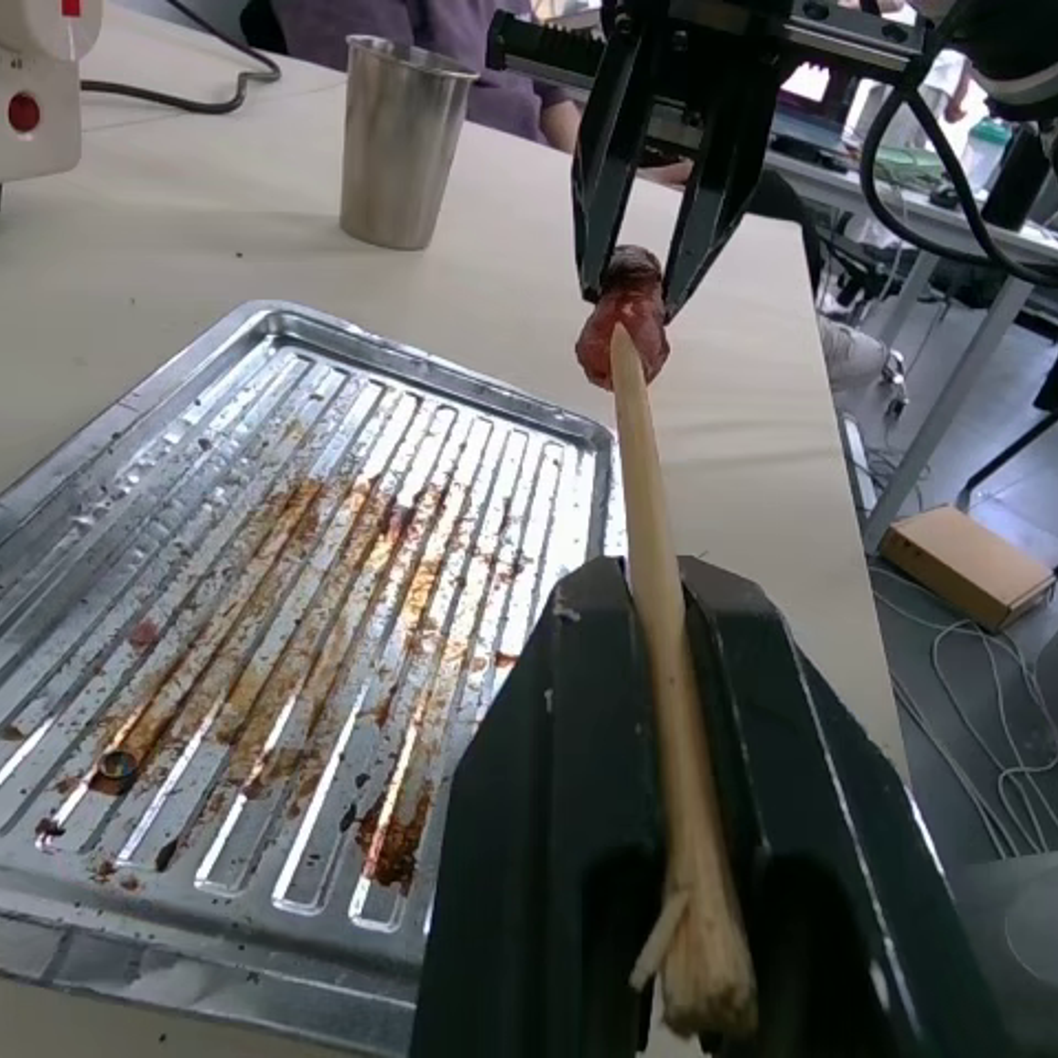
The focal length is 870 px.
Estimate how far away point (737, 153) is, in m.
0.197
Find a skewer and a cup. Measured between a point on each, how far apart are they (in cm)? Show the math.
Skewer: at (649, 552), depth: about 9.2 cm
Cup: at (402, 142), depth: about 42.6 cm
Gap across the image: about 21.8 cm
Depth gap = 42.6 - 9.2 = 33.4 cm
Distance = sqrt(gap across the image^2 + depth gap^2) = sqrt(21.8^2 + 33.4^2) = 39.9 cm
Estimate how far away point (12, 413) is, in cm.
23.5
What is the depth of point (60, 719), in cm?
15.9
